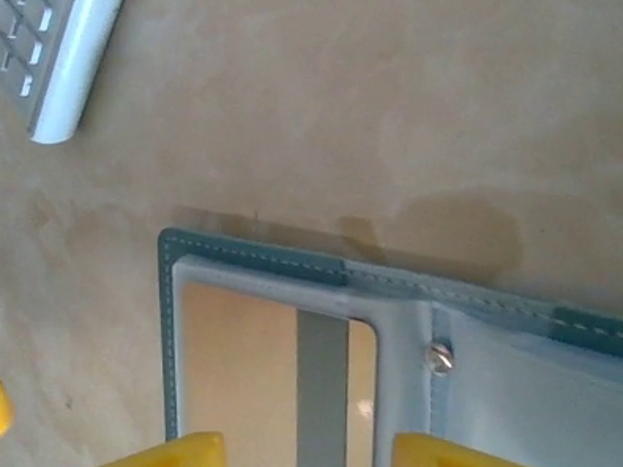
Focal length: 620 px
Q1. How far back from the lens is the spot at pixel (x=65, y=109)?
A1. That's 17.6 centimetres.

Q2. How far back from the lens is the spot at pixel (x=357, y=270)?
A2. That's 13.1 centimetres.

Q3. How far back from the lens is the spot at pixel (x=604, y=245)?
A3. That's 10.1 centimetres.

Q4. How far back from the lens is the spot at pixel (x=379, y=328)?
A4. That's 12.1 centimetres.

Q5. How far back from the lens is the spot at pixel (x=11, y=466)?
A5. That's 25.9 centimetres.

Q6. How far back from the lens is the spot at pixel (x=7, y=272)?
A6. That's 23.5 centimetres.

